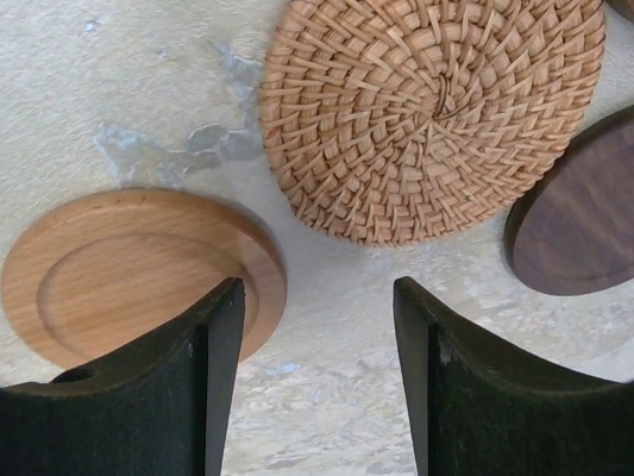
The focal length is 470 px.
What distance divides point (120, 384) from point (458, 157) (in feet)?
0.366

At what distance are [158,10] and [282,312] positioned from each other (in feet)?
0.343

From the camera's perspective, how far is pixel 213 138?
5.03 inches

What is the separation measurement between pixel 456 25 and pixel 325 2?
3.3cm

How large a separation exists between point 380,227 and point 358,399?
12.0 cm

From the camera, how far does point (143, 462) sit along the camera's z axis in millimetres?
67

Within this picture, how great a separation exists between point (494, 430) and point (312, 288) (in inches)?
4.59

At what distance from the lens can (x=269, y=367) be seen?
204mm

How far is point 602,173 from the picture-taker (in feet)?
0.507

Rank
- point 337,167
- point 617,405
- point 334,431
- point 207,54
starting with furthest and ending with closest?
point 334,431 → point 337,167 → point 207,54 → point 617,405

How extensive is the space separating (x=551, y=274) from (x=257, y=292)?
118mm

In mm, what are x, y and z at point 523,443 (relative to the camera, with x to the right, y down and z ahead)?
(25, 25, 55)

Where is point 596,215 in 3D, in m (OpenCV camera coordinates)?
(0.103, -0.008, 0.169)

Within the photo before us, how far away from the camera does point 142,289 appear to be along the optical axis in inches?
5.89

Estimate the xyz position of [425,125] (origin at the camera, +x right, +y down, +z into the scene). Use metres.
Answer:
(0.030, -0.031, 0.129)

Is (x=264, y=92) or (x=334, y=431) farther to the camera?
(x=334, y=431)

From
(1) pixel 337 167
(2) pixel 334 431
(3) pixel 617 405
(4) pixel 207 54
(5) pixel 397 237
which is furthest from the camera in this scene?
(2) pixel 334 431

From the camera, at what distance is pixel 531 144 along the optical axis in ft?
0.465

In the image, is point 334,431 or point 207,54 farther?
point 334,431

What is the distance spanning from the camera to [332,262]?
0.553ft

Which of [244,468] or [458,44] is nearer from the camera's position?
[458,44]

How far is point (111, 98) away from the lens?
115mm

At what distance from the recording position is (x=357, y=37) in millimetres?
112
